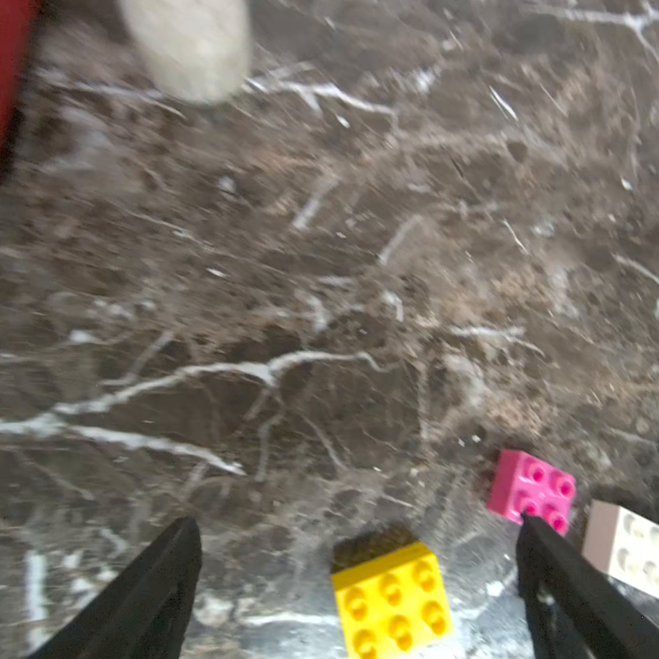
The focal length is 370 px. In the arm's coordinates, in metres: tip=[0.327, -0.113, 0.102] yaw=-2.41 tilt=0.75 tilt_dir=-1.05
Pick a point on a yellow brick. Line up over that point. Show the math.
Yellow brick: at (392, 599)
Where the gripper would land: (321, 487)
Offset right in the image ≈ 0.030 m
Offset up in the image ≈ -0.042 m
Image right, in the arm's axes = (cos(yaw), sin(yaw)) = (cos(-2.41), sin(-2.41)) = (-0.744, -0.668)
Image up, in the arm's axes = (-sin(yaw), cos(yaw)) = (0.668, -0.744)
Move = offset right × image right + offset up × image up = 0.030 × (-0.744, -0.668) + (-0.042) × (0.668, -0.744) = (-0.050, 0.011) m
Goal = tip + move = (0.327, -0.113) + (-0.050, 0.011) = (0.277, -0.102) m
Length of the move = √((-0.050)² + 0.011²) = 0.051 m
Lined up already (within 0.02 m)? 0.051 ≥ 0.02, so no
